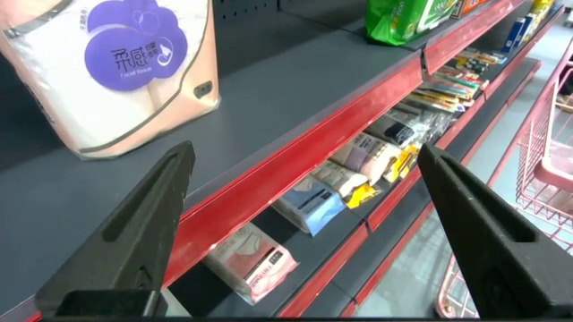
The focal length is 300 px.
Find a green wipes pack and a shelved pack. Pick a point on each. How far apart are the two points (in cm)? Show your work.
Green wipes pack: at (398, 18), depth ≈ 43.6 cm
Shelved pack: at (112, 58), depth ≈ 22.1 cm
Difference in the image plane ≈ 33.0 cm
Depth difference = 43.6 − 22.1 = 21.5 cm
Straight-line distance = √(difference in the image plane² + depth difference²) = √(33.0² + 21.5²) = 39.4 cm
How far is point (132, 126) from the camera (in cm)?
26.3
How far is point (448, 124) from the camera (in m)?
1.004
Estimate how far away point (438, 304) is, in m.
1.070
